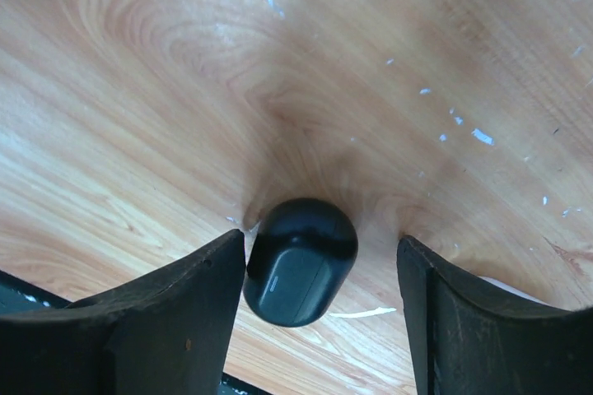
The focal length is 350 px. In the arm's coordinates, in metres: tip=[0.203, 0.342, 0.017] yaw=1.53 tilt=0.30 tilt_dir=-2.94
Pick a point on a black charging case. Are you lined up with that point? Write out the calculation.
Black charging case: pixel (305, 247)
Going straight down, the gripper lands at: (319, 238)
Gap right in the image ≈ -0.002 m
Gap up in the image ≈ 0.010 m (measured parallel to the ground, though from here the point appears below the landing spot)
Image right, in the arm's axes = (cos(yaw), sin(yaw)) = (cos(1.53), sin(1.53)) = (0.041, 0.999)
Image up, in the arm's axes = (-sin(yaw), cos(yaw)) = (-0.999, 0.041)
Move = gap right × image right + gap up × image up = -0.002 × (0.041, 0.999) + 0.010 × (-0.999, 0.041) = (-0.010, -0.002) m
New position = tip + move = (0.203, 0.342) + (-0.010, -0.002) = (0.193, 0.340) m
Distance to move = √((-0.010)² + (-0.002)²) = 0.010 m
Lined up (within 0.02 m)? 0.010 < 0.02, so yes
